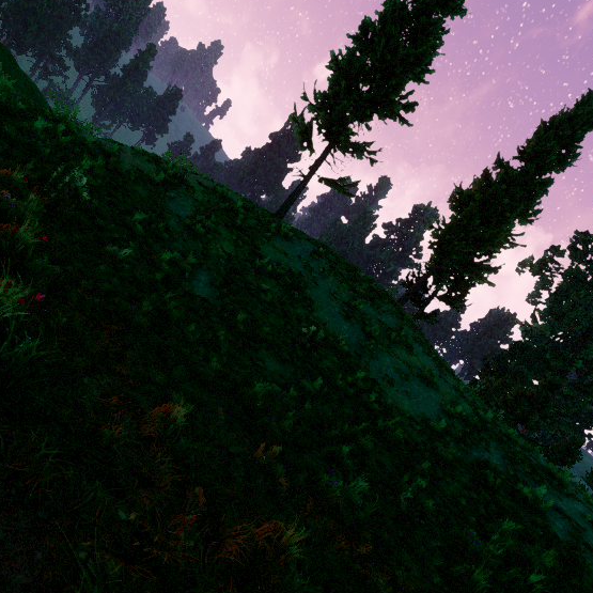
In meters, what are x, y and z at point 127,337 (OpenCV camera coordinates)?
(-1.78, 0.43, 3.52)

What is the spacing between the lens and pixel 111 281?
15.5 ft

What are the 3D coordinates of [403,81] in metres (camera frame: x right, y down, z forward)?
(4.83, -9.75, 16.21)

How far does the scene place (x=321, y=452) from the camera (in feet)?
16.2

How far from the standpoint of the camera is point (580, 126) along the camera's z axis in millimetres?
20328

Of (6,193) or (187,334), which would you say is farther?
(187,334)

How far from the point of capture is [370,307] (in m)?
14.5

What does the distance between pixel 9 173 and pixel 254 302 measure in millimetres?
6567

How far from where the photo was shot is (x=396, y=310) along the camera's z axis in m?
16.9

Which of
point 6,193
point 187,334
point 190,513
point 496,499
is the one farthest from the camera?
point 496,499

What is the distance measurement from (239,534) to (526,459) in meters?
12.0

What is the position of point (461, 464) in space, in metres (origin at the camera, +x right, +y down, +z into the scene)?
(3.81, 3.92, 7.95)

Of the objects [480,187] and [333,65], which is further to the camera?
[480,187]

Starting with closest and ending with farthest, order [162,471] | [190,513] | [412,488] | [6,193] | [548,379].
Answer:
1. [190,513]
2. [162,471]
3. [6,193]
4. [412,488]
5. [548,379]

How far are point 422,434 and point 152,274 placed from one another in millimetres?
7299

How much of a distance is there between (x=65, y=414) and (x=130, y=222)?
21.7ft

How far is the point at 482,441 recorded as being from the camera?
32.6 ft

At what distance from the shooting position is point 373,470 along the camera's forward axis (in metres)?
5.62

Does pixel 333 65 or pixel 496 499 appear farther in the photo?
pixel 333 65

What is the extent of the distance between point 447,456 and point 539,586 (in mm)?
3381

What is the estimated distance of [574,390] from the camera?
5834 cm

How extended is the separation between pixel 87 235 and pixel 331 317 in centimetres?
827

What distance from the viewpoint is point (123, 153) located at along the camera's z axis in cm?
1180
